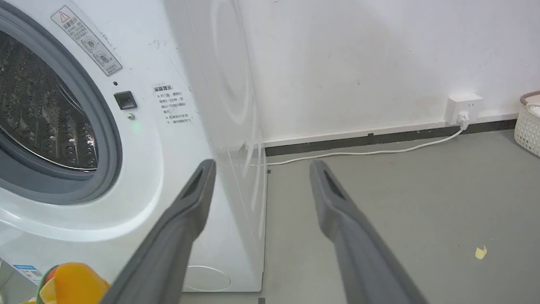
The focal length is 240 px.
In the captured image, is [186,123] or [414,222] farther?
[414,222]

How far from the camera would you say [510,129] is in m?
0.861

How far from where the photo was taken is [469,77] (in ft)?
2.549

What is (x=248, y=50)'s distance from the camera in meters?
0.735

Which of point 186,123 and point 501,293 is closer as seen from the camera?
point 186,123

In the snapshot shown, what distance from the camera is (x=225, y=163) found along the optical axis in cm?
33.9

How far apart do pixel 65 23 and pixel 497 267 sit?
85.6cm

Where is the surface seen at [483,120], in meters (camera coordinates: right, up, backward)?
(0.753, 0.111, -0.849)

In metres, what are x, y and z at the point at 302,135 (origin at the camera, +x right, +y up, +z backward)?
(0.118, 0.065, -0.901)

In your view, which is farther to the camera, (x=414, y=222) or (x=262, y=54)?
(x=262, y=54)

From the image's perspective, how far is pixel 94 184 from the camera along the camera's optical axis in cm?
36.1

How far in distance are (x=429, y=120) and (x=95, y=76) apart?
0.972m

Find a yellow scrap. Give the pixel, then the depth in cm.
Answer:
(481, 252), 54.0 cm

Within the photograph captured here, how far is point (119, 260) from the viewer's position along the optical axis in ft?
1.503

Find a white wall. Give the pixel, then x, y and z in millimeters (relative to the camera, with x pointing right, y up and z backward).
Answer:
[359, 44], at (269, 326, -722)

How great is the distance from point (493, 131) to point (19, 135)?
1.398 metres

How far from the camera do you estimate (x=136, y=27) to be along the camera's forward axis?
0.219 meters

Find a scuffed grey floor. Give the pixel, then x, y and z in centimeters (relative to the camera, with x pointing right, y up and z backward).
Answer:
[407,212], at (37.4, -16.6, -65.9)

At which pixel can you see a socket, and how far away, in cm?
(464, 108), 80.6 cm

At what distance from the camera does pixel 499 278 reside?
0.488m

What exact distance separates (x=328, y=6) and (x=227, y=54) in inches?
15.99
